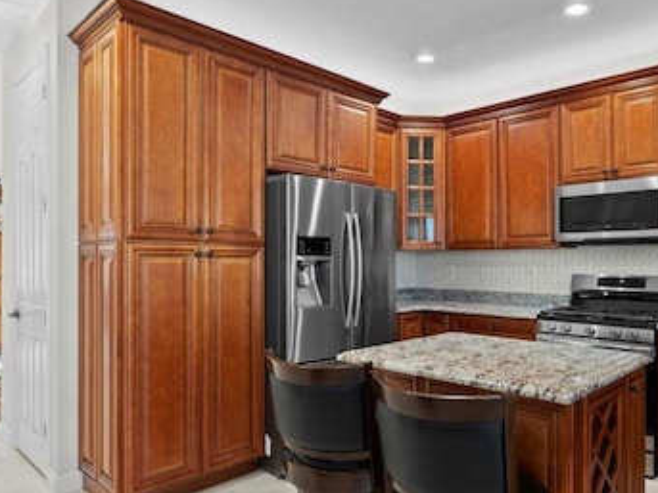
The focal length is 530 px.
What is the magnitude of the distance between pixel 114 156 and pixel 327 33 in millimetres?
1660

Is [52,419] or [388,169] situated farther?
[388,169]

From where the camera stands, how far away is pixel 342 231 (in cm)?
353

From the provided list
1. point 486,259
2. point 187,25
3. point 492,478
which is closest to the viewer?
point 492,478

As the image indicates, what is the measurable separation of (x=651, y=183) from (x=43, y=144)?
149 inches

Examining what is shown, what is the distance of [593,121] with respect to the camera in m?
3.58

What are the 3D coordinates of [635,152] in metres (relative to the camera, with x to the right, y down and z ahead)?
(2.12, -0.66, 3.33)

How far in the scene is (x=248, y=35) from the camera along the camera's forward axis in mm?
3868

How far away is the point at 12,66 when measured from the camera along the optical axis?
4183 mm

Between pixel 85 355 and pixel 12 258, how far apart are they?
1.21 meters

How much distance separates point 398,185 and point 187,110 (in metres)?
2.16

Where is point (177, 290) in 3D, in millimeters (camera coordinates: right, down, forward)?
(-780, 243, 3065)

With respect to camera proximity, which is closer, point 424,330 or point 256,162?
point 256,162

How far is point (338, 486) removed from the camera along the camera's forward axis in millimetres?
1670

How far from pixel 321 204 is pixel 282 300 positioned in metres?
0.65

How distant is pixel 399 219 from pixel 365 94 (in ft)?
4.02

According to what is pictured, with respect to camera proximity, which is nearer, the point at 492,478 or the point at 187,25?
the point at 492,478

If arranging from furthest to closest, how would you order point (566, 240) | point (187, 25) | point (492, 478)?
point (566, 240)
point (187, 25)
point (492, 478)

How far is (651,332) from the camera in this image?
2.85 meters

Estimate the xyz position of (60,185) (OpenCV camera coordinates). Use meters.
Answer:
(-1.46, -0.34, 3.34)

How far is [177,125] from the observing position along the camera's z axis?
310 centimetres

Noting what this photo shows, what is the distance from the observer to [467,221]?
176 inches

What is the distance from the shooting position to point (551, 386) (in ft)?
4.67
